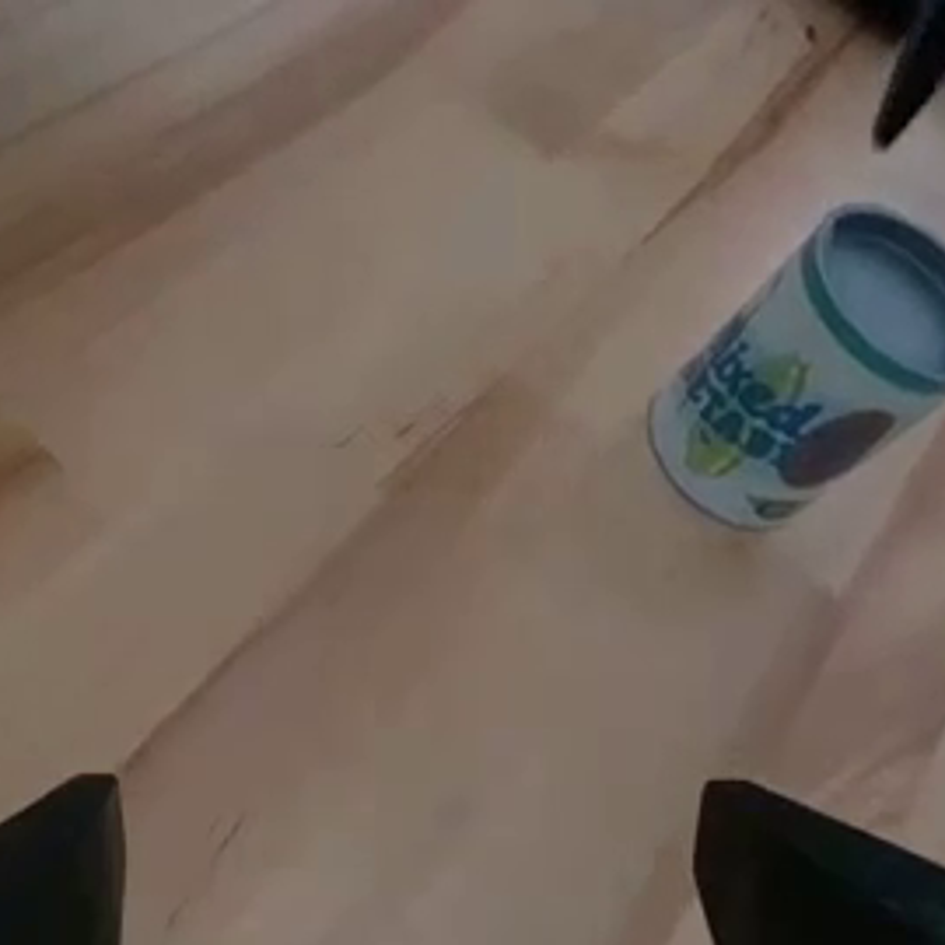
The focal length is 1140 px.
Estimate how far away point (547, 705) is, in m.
0.33
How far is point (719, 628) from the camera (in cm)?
36.2
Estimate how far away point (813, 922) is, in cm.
8.6
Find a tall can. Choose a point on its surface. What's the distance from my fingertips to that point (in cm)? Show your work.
Where the fingertips would meet: at (430, 838), depth ≈ 11.0 cm
Tall can: at (866, 334), depth ≈ 31.1 cm
Ahead = object depth - fingertip depth = 31.1 - 11.0 = 20.1 cm
Right of the fingertips ≈ 13.9 cm
Down from the fingertips ≈ -10.4 cm
Total distance = √(ahead² + right² + down²) = √(20.1² + 13.9² + (-10.4)²) = 26.6 cm
